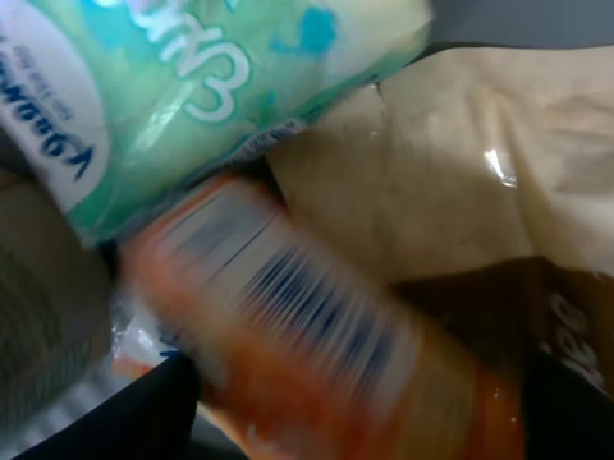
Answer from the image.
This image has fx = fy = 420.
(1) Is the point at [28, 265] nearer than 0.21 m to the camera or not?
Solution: Yes
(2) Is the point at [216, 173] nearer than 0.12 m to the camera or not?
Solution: Yes
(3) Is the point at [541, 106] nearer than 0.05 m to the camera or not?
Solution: No
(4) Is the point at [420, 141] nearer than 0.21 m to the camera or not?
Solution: Yes
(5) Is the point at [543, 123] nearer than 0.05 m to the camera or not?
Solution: No
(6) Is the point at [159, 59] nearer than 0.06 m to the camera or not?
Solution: No
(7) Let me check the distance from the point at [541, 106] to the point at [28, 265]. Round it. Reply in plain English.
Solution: Measured in 3D, the distance from the point at [541, 106] to the point at [28, 265] is 0.11 m.
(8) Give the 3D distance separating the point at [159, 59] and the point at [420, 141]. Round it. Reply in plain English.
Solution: The distance separating the point at [159, 59] and the point at [420, 141] is roughly 0.06 m.
